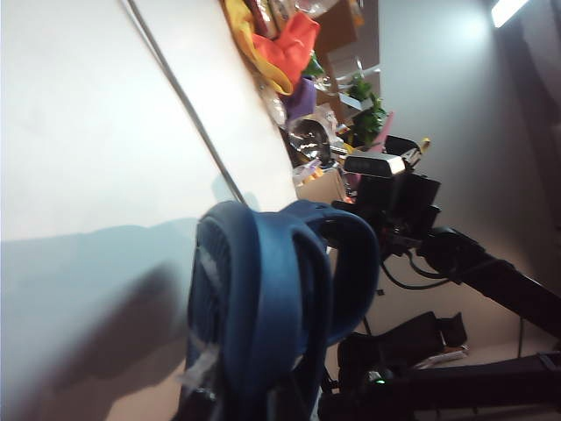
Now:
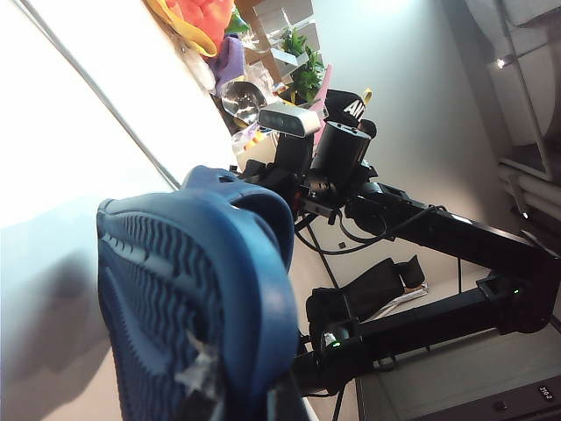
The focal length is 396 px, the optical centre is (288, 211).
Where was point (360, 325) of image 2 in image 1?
[408, 370]
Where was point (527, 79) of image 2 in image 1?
out of view
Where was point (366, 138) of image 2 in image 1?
[437, 181]
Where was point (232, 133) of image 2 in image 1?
[294, 166]
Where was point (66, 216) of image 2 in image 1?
[159, 222]
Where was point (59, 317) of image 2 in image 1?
[146, 310]
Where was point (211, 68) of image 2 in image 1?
[284, 105]
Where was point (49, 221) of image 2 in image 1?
[147, 224]
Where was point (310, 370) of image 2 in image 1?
[350, 410]
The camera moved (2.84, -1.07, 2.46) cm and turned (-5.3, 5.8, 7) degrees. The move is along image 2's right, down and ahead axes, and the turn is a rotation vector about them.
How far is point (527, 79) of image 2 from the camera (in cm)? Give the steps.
Same point in image 1: out of view, so can't triangulate
Estimated depth ≈ 339.7 cm
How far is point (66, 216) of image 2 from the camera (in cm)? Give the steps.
Same point in image 1: (159, 222)
Lens distortion: small
With the camera's turn undone = (159, 222) rotated by (5.3, -5.8, -7) degrees = (113, 204)
Disparity in x = 113 − 66 = 47 px
Pixels from centre = 113 − 288 = -175 px
Depth = (focal length × move right − pixels from centre × move ahead) / disparity = (396 × 2.84 − (-175) × 2.46) / 47 = (1124.64 − (-430.5)) / 47 = 1555.14 / 47 = 33.1 cm
